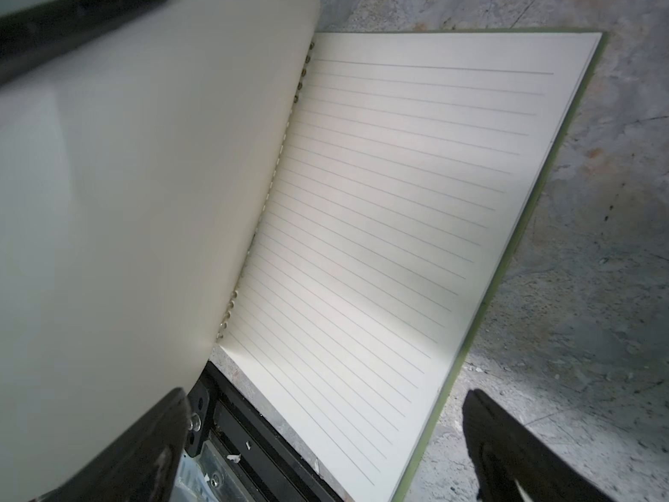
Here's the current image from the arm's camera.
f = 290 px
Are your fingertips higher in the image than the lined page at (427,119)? No.
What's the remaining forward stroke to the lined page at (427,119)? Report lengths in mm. The fingertips would draw level with the lined page at (427,119) after a forward move of 123 millimetres.
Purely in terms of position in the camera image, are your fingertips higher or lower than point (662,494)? In the camera image, the fingertips appear higher than point (662,494).
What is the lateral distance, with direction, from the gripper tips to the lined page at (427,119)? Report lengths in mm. I need to move sideways to line up with the lined page at (427,119), and the move is 62 millimetres right.
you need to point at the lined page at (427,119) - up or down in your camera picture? In the gripper's camera frame, the direction toward the lined page at (427,119) is up.
